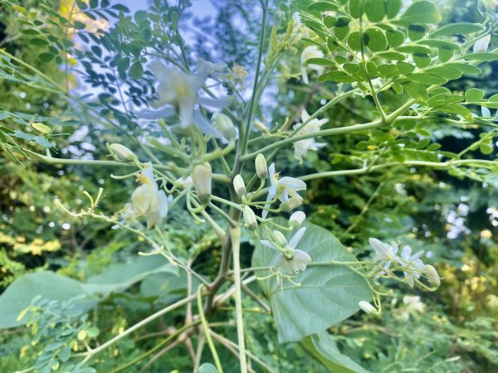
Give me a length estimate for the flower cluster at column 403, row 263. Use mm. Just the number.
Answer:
42
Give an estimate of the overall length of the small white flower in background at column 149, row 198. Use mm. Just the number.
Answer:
24
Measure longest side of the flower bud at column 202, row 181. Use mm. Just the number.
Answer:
15
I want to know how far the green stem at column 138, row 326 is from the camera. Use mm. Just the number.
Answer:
306
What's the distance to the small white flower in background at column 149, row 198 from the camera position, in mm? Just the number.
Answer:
207
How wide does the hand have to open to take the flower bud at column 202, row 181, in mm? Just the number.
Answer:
7
